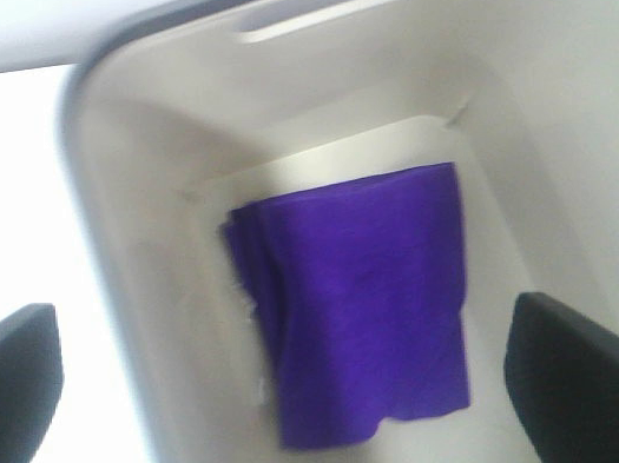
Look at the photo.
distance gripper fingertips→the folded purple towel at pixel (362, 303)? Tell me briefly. Straight-line range from the fingertips to the folded purple towel at pixel (362, 303): 27.6 cm.
